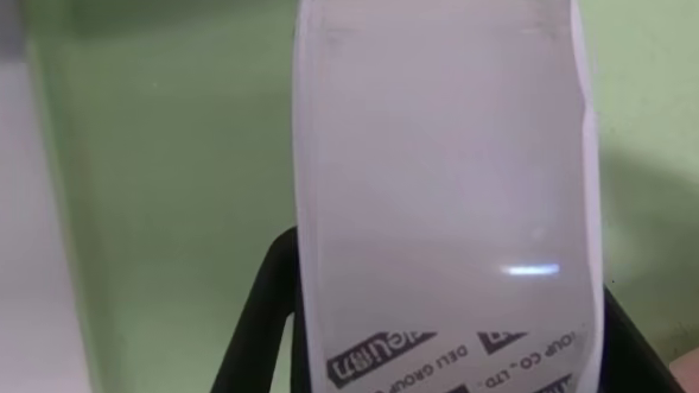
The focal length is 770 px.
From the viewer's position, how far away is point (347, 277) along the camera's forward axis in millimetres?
127

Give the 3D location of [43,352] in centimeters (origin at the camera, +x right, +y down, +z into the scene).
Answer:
(-8.8, 4.5, 21.8)

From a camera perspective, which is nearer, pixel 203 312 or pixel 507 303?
pixel 507 303

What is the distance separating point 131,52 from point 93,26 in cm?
1.2

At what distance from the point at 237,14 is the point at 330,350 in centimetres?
11.5

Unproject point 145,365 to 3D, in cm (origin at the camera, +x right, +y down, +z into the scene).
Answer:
(-5.8, 4.8, 21.5)

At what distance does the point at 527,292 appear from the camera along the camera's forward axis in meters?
0.125

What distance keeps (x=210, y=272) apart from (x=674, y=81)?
13.6 cm

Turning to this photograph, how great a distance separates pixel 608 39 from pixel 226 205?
4.41 inches

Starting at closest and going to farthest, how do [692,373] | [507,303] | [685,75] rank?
[507,303] < [692,373] < [685,75]

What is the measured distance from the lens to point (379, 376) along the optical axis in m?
0.128

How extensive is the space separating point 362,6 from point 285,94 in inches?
2.79

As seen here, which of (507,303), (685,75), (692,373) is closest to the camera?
(507,303)

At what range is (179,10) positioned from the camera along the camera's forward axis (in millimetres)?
213

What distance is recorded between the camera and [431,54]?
136 millimetres

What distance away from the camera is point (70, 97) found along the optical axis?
8.45 inches

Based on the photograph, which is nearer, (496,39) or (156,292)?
(496,39)

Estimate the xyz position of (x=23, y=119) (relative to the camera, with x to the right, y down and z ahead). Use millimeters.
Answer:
(-91, -21, 217)

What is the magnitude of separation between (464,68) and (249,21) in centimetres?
9.3

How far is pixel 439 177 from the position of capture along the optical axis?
0.128 metres

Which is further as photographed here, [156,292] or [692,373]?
[156,292]

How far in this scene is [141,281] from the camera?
8.43 inches

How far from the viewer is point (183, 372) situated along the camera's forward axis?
0.214 m
